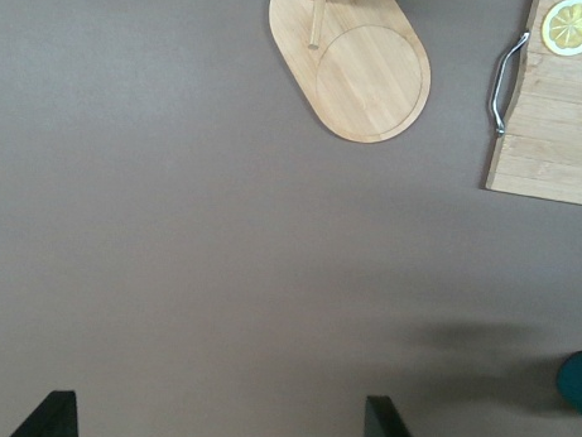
**Question:** Any board in view? True or false?
**Answer:** true

